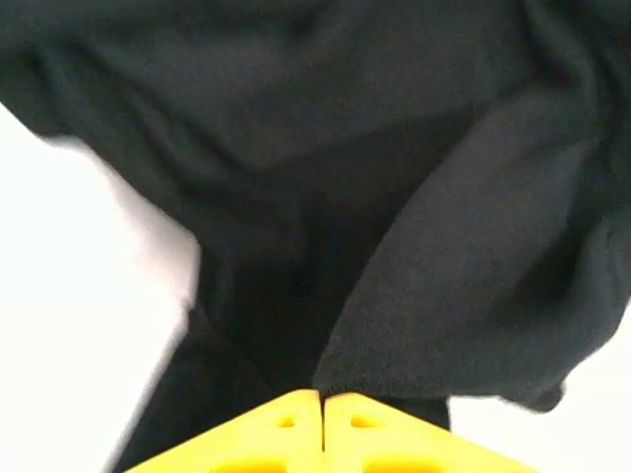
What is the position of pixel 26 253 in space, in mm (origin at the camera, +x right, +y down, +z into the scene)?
(-134, 8, 261)

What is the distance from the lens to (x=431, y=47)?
0.297 m

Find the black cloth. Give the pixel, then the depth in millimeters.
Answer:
[342, 125], 280 millimeters

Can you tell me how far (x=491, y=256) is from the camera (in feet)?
0.684

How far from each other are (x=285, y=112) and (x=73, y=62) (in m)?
0.112

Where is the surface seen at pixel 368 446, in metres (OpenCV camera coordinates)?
(0.007, 0.027, 0.073)

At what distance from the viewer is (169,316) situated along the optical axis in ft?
0.847

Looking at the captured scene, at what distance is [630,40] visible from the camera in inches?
12.11

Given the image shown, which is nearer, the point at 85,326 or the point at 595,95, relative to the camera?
the point at 85,326

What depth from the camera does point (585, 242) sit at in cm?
23.1

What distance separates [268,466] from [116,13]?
27.0cm

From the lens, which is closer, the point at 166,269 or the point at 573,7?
the point at 166,269

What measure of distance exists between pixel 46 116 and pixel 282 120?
4.80 inches

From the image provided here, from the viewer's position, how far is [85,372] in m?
0.245

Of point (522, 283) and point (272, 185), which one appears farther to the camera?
point (272, 185)

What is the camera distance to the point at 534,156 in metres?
0.258

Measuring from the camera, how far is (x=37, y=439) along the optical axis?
0.232 metres

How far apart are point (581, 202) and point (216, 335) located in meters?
0.178
